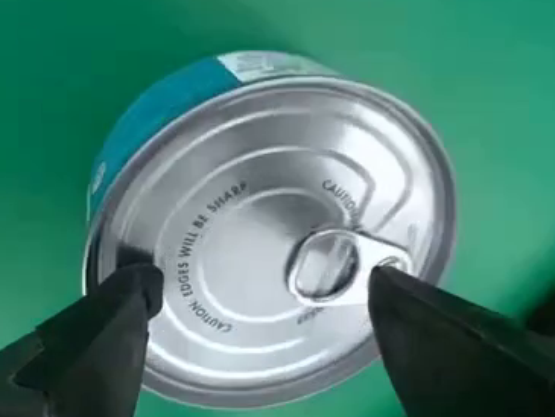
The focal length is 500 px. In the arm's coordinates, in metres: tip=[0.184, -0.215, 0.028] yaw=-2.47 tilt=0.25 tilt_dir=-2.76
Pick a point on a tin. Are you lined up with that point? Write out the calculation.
Tin: at (262, 151)
Spot straight below the gripper: (250, 268)
Error right in the picture ≈ 0.001 m
Error up in the picture ≈ 0.029 m
Picture right, in the arm's axes = (cos(yaw), sin(yaw)) = (cos(-2.47), sin(-2.47)) = (-0.783, -0.622)
Picture up, in the arm's axes = (-sin(yaw), cos(yaw)) = (0.622, -0.783)
Move = error right × picture right + error up × picture up = 0.001 × (-0.783, -0.622) + 0.029 × (0.622, -0.783) = (0.017, -0.023) m
Goal = tip + move = (0.184, -0.215) + (0.017, -0.023) = (0.201, -0.238) m
Length of the move = √(0.017² + (-0.023)²) = 0.029 m
Lined up (within 0.02 m)? 0.029 ≥ 0.02, so no
